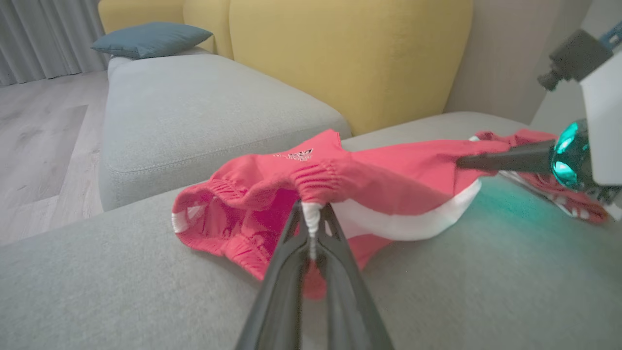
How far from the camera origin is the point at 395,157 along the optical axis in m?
0.270

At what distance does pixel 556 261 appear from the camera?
0.203 m

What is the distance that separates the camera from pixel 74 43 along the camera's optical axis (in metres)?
2.343

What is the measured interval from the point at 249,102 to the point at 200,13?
4.948 ft

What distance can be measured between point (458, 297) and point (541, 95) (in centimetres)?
85.8

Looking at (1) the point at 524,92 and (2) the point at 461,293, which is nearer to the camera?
(2) the point at 461,293

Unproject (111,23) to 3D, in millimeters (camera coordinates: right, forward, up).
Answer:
(-1688, 1901, 1371)

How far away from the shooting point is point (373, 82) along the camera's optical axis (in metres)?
0.578

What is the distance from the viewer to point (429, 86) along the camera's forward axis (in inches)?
24.29

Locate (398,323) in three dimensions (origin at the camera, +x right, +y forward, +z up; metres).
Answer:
(0.060, 0.160, -0.094)

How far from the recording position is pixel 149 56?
1.152 metres

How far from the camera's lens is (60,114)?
148.8cm

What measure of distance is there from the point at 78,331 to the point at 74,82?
3.145 m

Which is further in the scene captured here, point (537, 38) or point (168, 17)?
point (168, 17)

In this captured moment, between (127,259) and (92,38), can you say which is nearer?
(127,259)

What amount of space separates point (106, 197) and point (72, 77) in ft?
10.080

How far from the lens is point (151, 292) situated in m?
0.176

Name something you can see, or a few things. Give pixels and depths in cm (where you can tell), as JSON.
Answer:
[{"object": "yellow backrest", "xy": [340, 58], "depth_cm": 63.4}, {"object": "garment", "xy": [388, 170]}, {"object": "blue cushion", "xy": [151, 39], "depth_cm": 117.7}]
